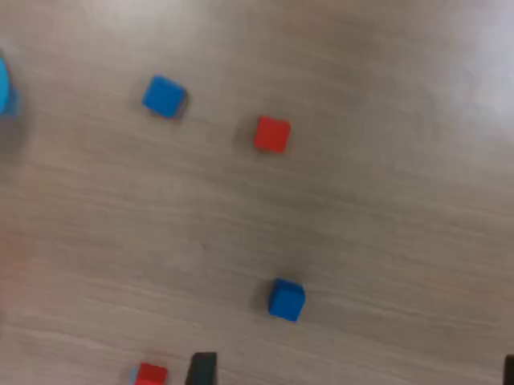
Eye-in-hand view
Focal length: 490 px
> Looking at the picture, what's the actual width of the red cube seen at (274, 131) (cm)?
Something like 2.5 centimeters.
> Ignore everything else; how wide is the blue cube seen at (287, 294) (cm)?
Maybe 2.9 centimeters.
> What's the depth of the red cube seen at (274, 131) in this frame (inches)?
Depth: 15.5 inches.
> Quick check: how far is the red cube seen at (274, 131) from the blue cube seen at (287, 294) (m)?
I get 0.140 meters.
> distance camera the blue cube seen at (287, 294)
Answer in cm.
Roughly 42.1 centimeters.
